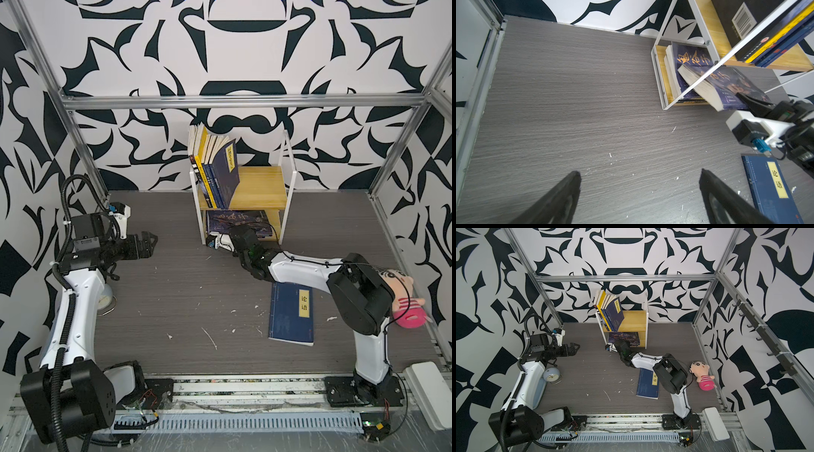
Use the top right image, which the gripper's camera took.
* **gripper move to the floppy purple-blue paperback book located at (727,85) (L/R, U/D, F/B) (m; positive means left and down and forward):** -0.206, 0.000, 0.219
